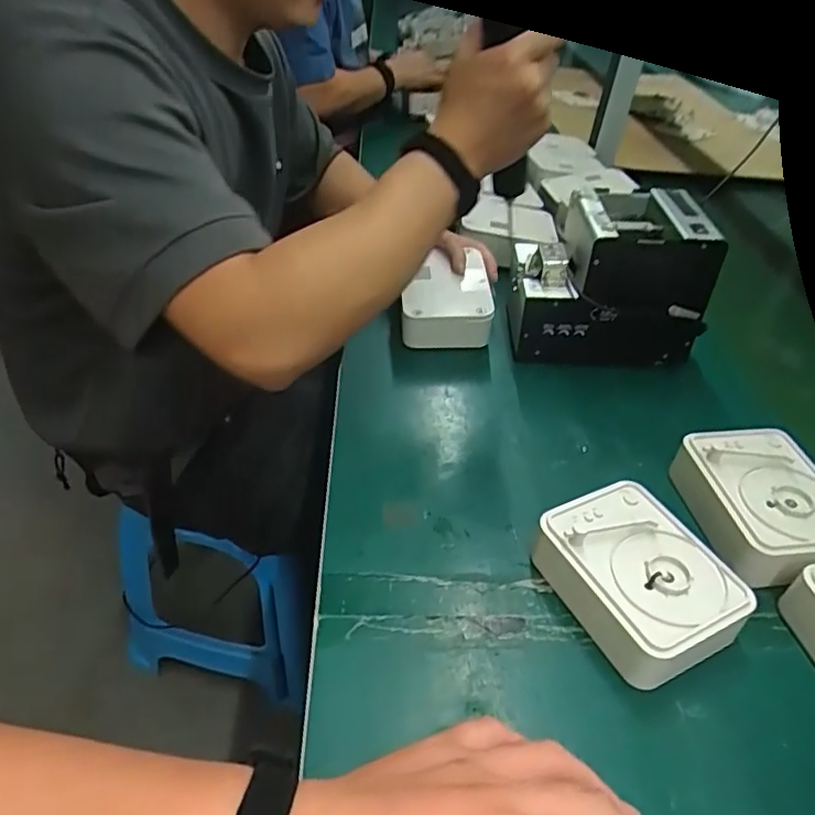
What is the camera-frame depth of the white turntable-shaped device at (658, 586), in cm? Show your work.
Opposite edges: (578, 497), (706, 658)
Actual size across the line of sight: about 14.5 cm
Size in pixels = sqrt((706 - 578)^2 + (658 - 497)^2) = 206 px
Focal length: about 620 px
Distance = focal length * actual size / size in pixels = 620 * 14.5 / 206 = 43.6 cm
